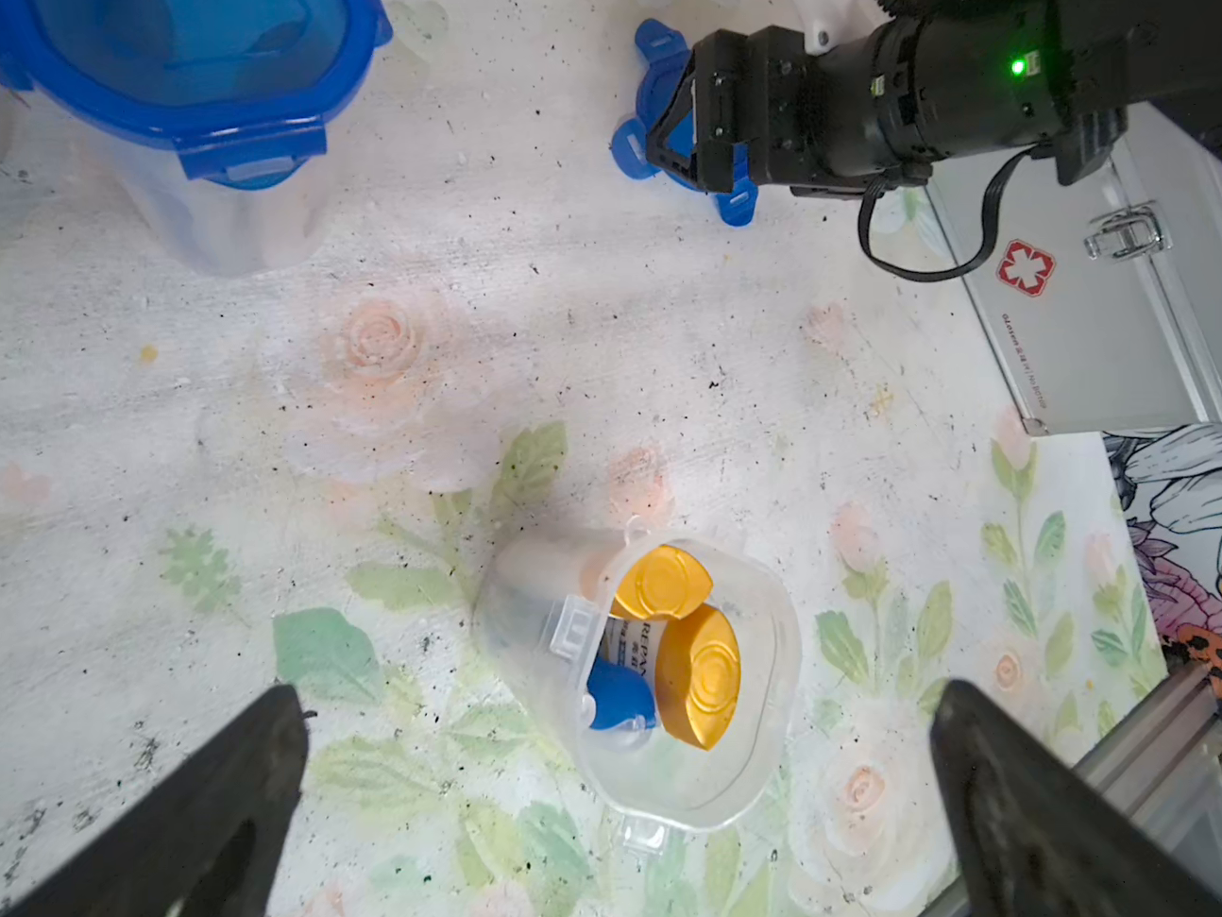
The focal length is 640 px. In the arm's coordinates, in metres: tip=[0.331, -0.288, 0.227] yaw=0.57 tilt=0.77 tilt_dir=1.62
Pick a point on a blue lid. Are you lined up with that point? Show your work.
Blue lid: pixel (162, 10)
Where the gripper would land if it went straight down: (417, 565)
Gap right in the image ≈ -0.084 m
Gap up in the image ≈ 0.137 m
Image right, in the arm's axes = (cos(yaw), sin(yaw)) = (cos(0.57), sin(0.57)) = (0.842, 0.540)
Image up, in the arm's axes = (-sin(yaw), cos(yaw)) = (-0.540, 0.842)
Move = gap right * image right + gap up * image up = -0.084 * (0.842, 0.540) + 0.137 * (-0.540, 0.842) = (-0.145, 0.070) m
Target = tip + move = (0.331, -0.288) + (-0.145, 0.070) = (0.186, -0.218) m
Length of the move = sqrt((-0.145)^2 + 0.070^2) = 0.161 m
Lined up (within 0.02 m)? 0.161 >= 0.02, so no
